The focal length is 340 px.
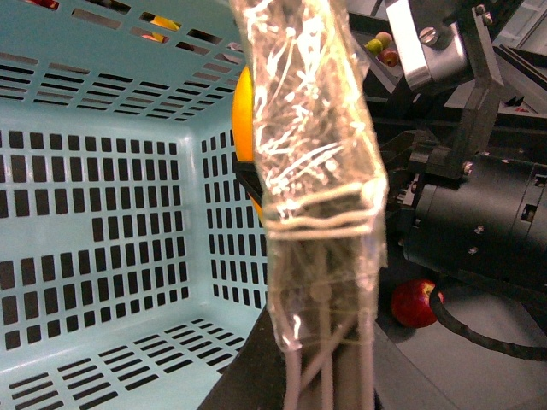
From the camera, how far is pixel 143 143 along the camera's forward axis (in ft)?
1.090

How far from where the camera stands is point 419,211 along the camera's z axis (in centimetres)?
15.5

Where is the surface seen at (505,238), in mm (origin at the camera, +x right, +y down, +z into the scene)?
(93, 12, 136)

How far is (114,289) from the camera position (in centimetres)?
32.4

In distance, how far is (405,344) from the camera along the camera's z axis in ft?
1.859

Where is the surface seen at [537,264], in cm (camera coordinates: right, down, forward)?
(10.3, 2.1, 13.1)

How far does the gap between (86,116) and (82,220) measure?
3.93 inches

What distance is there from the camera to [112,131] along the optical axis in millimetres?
313

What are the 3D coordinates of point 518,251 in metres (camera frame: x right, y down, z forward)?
(0.097, 0.017, 0.134)

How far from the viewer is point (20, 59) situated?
0.217 metres

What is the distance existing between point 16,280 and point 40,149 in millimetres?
110

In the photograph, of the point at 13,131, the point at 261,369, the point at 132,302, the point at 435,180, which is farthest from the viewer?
the point at 132,302

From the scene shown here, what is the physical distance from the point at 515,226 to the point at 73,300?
1.075 ft

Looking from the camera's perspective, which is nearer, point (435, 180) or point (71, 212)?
point (435, 180)

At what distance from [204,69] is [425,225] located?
0.621 feet

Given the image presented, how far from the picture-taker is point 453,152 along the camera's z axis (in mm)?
146

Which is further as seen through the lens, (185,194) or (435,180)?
(185,194)

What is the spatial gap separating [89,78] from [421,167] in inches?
9.40

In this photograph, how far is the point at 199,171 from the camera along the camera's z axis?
0.373 meters

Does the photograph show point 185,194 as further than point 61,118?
Yes

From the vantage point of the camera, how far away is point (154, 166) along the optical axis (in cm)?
34.8

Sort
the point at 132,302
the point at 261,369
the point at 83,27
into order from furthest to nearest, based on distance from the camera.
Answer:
1. the point at 132,302
2. the point at 83,27
3. the point at 261,369
